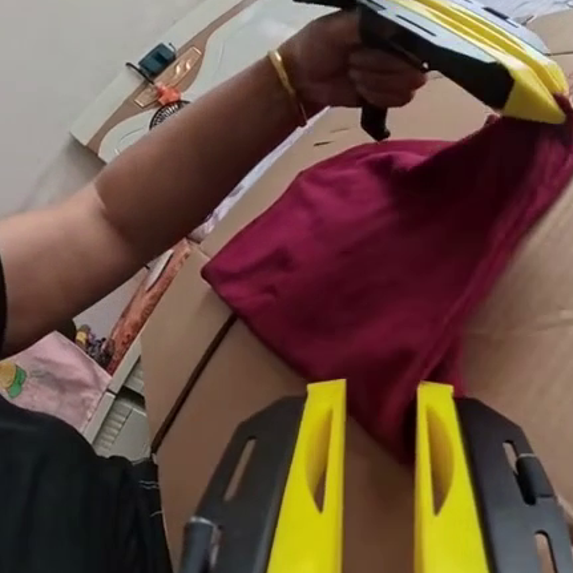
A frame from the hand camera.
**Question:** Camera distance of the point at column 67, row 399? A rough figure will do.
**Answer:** 1.72 meters

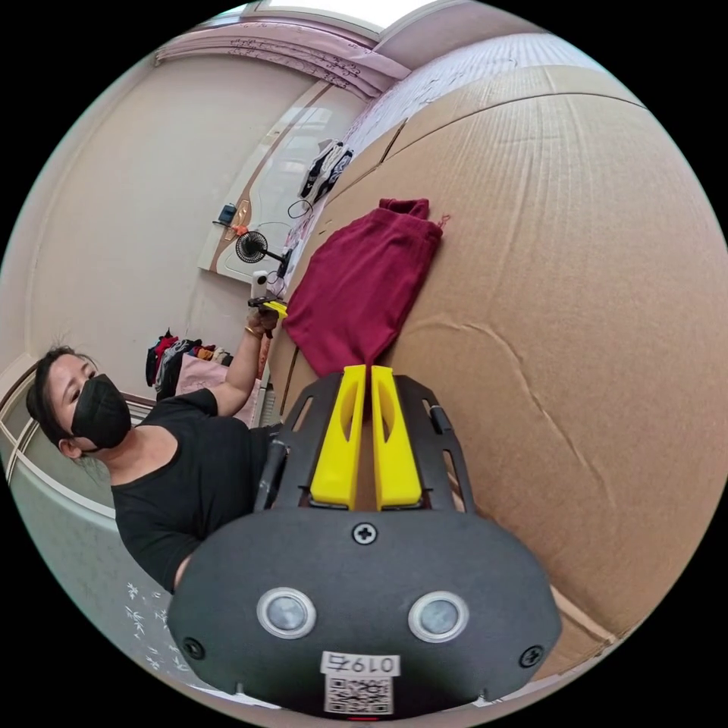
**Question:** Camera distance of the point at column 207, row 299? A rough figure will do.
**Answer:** 1.87 meters

